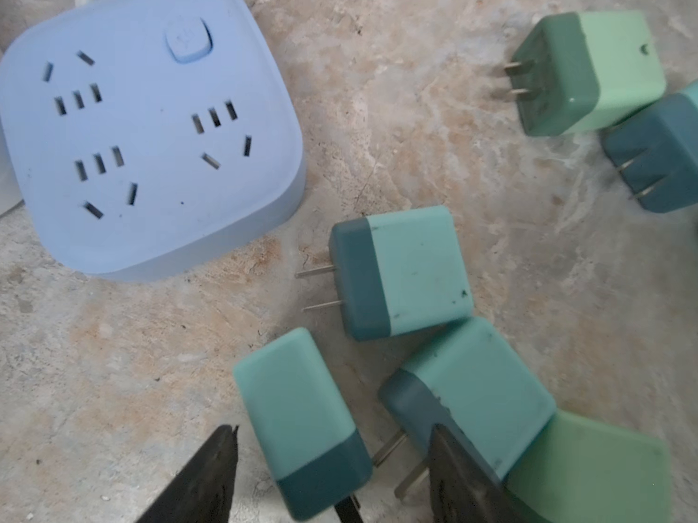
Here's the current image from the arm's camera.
Which way, and how far, should the hand shift sideways to be centered on the teal plug located at (304,422)?
0.5 cm to the left
Report the distance the blue socket block lies ahead of the fingertips along the gripper's heading.
~6.0 cm
To get my fingers lined up with the blue socket block, which way and how far do I move sideways?
6.1 cm to the left
If I wanted my jaws lined up with the green plug located at (592,467), how far would I slide sideways?
9.1 cm to the right
To point my fingers straight at the green plug located at (592,467), up or down in my image?
down
